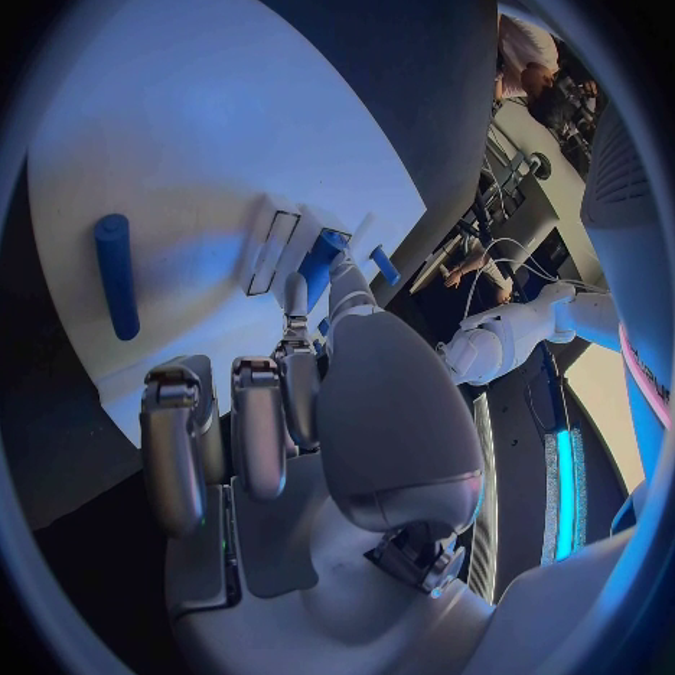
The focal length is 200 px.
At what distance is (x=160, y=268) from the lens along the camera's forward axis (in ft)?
0.23

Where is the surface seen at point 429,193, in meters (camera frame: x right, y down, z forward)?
(0.138, -0.172, 0.243)

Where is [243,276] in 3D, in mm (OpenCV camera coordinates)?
(-64, -33, 120)

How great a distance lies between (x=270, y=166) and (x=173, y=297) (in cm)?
8.1

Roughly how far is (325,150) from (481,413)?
3435 millimetres

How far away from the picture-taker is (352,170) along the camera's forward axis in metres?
0.12

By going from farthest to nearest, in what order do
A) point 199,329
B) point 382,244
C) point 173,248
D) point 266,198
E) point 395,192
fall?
point 382,244
point 395,192
point 199,329
point 266,198
point 173,248

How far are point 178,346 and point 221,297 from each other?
4.7cm

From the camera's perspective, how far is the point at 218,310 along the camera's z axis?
0.420 feet

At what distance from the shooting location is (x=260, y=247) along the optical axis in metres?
0.10

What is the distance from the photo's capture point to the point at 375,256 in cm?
23.4

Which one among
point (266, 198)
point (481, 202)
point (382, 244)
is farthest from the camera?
point (481, 202)

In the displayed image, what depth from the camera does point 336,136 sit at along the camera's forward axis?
0.297ft

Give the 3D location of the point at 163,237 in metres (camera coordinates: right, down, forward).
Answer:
(-0.080, -0.038, 0.063)

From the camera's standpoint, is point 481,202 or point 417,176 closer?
point 417,176

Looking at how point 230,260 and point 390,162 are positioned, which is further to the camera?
point 390,162

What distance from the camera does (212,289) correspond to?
0.11m

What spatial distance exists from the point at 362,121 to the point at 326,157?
0.03 meters

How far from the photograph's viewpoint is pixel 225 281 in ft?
0.38

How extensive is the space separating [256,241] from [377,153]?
105 millimetres

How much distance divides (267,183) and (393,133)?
0.10 m

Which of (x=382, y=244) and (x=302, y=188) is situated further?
(x=382, y=244)

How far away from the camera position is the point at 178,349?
11.8 cm
